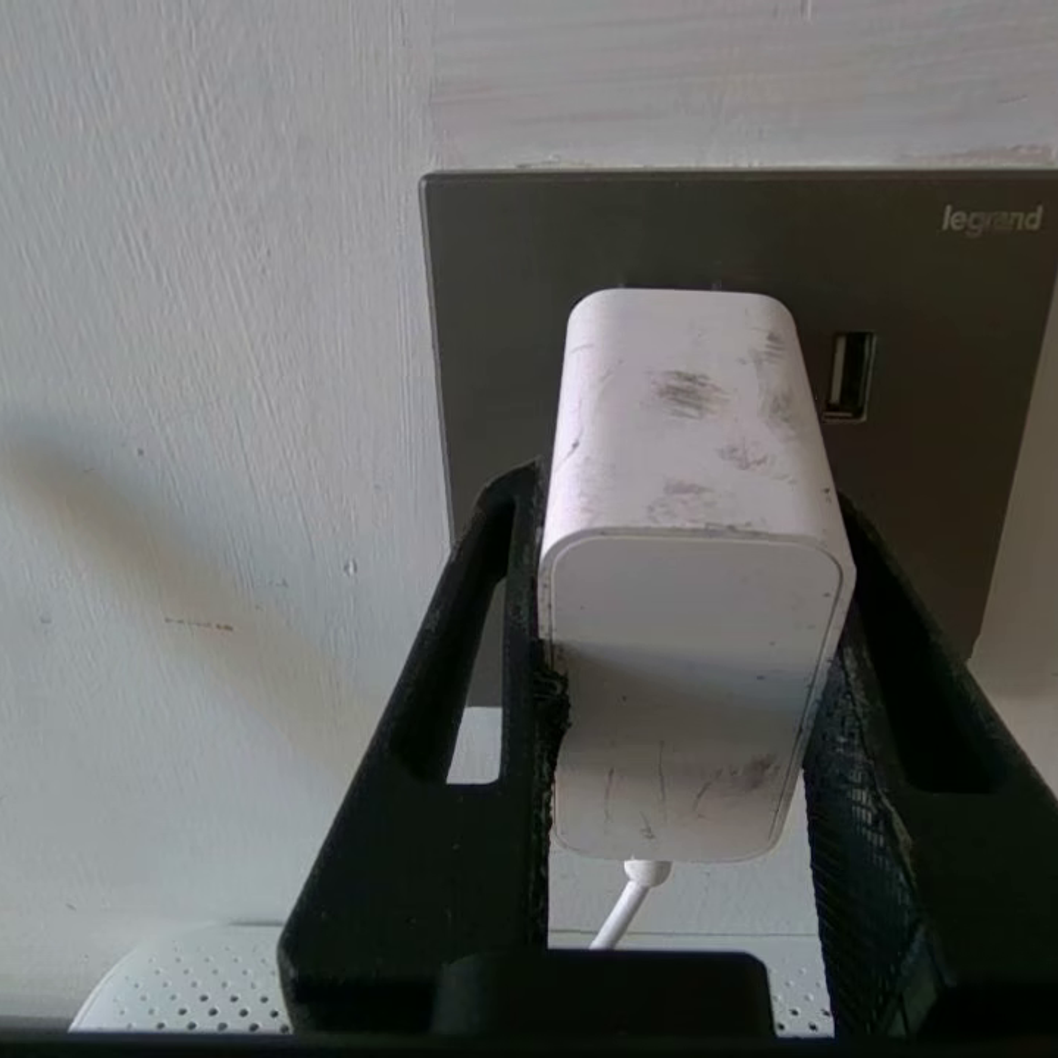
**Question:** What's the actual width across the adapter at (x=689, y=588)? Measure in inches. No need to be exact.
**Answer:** About 1 in, judging by the image.

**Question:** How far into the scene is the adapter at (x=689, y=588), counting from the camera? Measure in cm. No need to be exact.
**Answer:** Around 9 cm.

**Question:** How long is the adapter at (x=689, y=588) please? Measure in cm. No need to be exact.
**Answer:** Roughly 7 cm at its longest.

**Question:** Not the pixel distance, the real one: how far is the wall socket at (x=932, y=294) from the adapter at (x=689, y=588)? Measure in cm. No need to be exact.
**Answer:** About 6 cm.

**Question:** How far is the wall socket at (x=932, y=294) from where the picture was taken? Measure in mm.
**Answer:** 127 mm.

